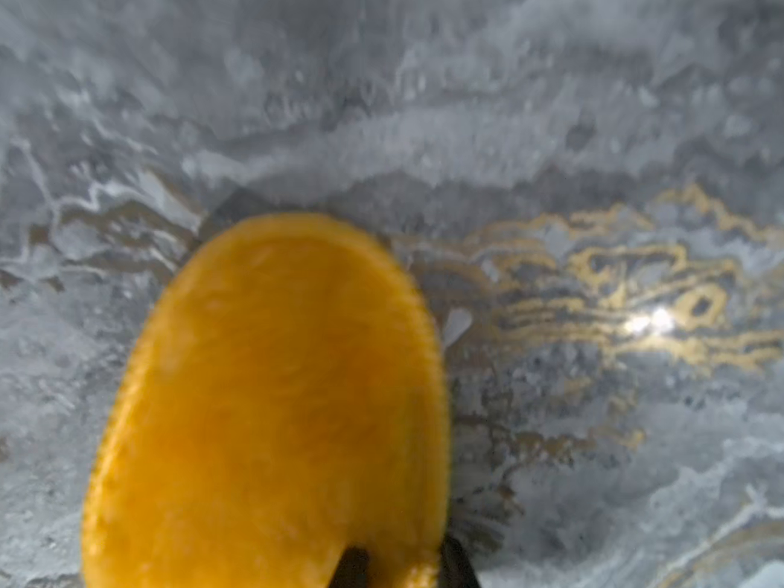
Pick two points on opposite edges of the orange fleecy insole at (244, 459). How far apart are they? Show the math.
Real span ≈ 8.1 cm
Opposite edges: (97, 459), (449, 459)
Span in the image = 449 - 97 = 352 px
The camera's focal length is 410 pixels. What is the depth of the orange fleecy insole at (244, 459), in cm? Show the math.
Depth = focal length * real span / span in the image = 410 * 8.1 / 352 = 9.4 cm
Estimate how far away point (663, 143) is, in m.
0.067
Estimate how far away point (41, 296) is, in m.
0.094
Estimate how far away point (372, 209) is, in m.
0.077
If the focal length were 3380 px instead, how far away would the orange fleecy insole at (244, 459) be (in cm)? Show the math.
Depth = focal length * real span / span in the image = 3380 * 8.1 / 352 = 77.8 cm
